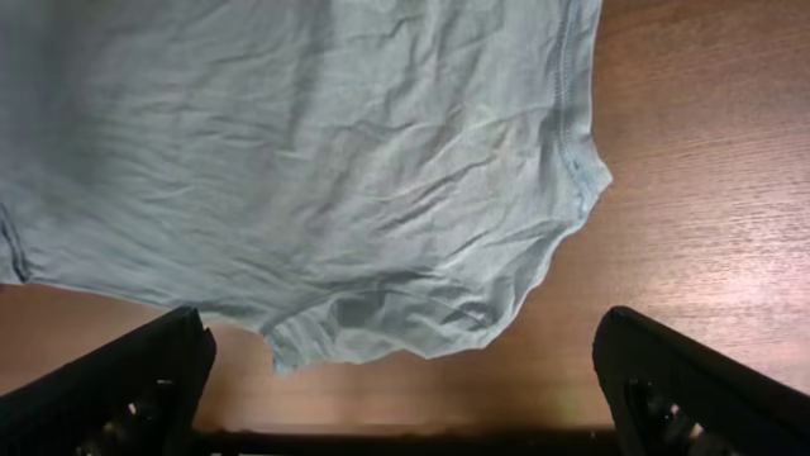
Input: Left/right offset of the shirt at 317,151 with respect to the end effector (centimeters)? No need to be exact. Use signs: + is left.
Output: 6
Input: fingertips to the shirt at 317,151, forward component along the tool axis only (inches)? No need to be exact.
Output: 9
